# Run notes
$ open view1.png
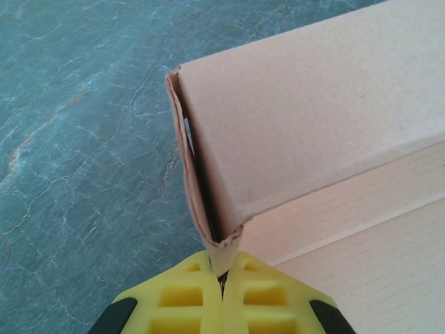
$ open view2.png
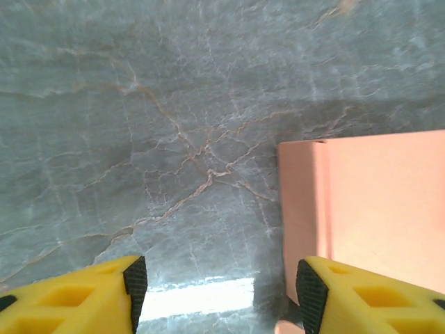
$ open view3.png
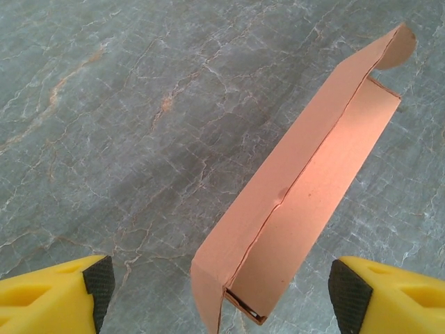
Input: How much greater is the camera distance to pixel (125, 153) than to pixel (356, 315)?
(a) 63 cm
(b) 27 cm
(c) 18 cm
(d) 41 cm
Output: (c) 18 cm
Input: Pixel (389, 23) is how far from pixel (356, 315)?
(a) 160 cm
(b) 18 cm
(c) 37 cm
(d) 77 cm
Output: (c) 37 cm
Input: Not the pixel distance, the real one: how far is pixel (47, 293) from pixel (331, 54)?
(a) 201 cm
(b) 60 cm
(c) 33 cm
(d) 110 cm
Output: (c) 33 cm
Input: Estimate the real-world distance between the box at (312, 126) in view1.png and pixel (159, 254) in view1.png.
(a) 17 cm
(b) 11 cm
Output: (b) 11 cm
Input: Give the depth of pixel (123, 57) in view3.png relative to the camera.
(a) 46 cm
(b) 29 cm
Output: (b) 29 cm
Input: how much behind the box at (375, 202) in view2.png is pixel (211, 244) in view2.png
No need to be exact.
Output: 2 cm.
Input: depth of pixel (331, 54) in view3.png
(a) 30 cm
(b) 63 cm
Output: (a) 30 cm
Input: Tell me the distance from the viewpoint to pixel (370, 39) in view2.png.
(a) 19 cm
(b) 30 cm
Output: (a) 19 cm
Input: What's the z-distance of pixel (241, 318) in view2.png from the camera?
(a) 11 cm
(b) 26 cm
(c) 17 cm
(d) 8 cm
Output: (c) 17 cm
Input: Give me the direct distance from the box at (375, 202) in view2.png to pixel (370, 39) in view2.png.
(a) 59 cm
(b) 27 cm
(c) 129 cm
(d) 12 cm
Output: (d) 12 cm
